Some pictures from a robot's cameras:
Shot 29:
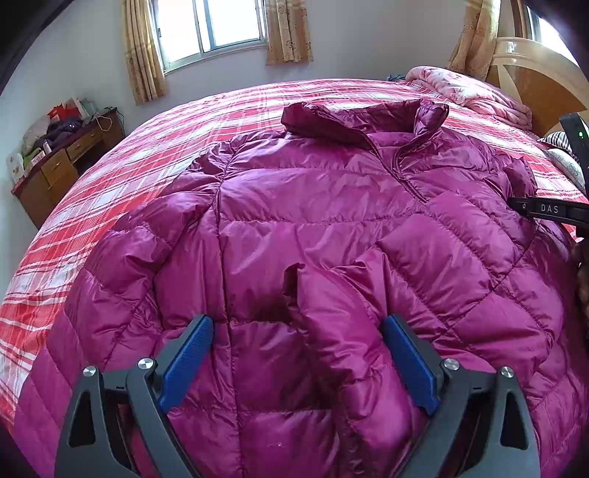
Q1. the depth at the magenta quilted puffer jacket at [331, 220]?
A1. About 13.9 cm from the camera.

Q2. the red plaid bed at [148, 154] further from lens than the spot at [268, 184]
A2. yes

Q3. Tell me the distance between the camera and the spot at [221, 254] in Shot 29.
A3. 11.9 cm or so.

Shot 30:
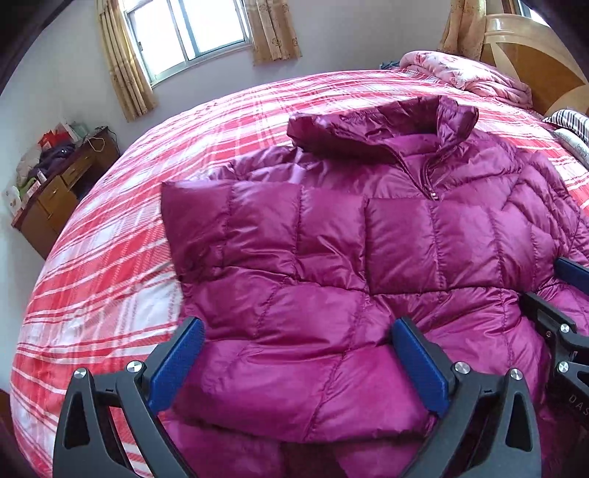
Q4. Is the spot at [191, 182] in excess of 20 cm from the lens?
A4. no

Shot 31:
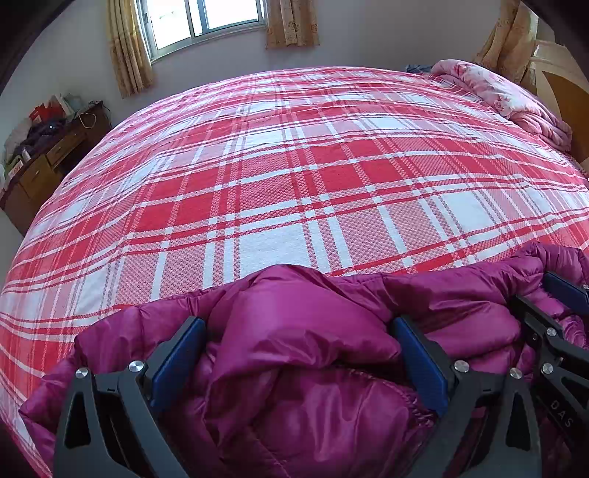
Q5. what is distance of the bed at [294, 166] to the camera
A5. Close to 19.2 cm.

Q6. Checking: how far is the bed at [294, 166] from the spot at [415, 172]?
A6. They're about 11.0 cm apart.

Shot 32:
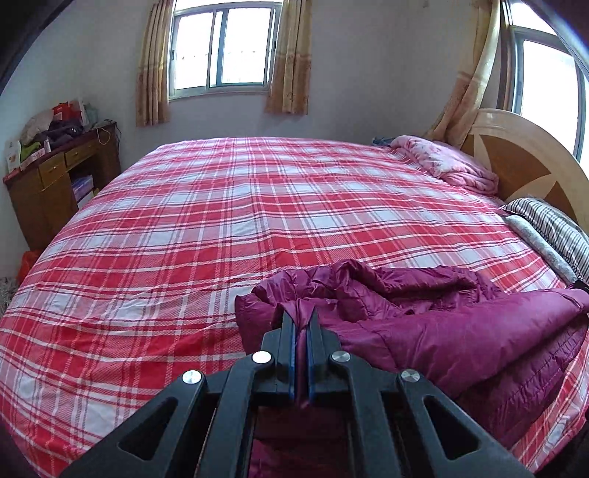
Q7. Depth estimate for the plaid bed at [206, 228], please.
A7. It's about 40.1 cm away.

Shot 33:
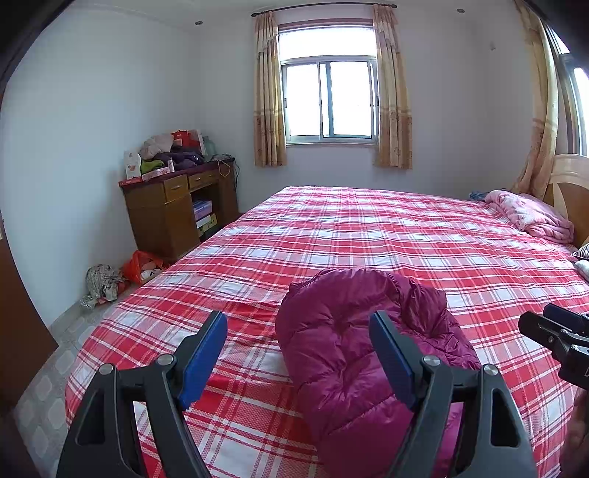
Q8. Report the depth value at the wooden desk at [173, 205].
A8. Around 151.9 cm.

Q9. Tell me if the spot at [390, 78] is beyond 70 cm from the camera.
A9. yes

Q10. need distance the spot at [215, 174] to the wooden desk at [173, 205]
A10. Approximately 67.3 cm.

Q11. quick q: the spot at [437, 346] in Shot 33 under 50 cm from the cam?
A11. yes

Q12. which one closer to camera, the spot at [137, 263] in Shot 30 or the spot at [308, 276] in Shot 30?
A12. Pretty sure it's the spot at [308, 276] in Shot 30.

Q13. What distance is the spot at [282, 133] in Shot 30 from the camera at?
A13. That's 32.7 cm.

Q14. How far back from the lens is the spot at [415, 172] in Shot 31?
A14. It's roughly 17.6 cm from the lens.

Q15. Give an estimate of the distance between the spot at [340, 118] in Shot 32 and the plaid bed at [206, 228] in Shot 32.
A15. Estimated: 196.3 cm.

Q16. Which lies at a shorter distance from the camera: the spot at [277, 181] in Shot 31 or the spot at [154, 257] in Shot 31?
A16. The spot at [154, 257] in Shot 31 is closest.

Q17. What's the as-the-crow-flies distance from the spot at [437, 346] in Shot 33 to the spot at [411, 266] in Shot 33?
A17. My estimate is 33.0 cm.

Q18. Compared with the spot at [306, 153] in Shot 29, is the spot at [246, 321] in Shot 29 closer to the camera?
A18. yes

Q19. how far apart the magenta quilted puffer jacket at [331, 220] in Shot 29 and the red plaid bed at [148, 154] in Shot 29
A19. My estimate is 45.3 cm.

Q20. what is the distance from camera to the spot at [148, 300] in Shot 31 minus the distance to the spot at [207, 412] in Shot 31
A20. 5.4 cm.

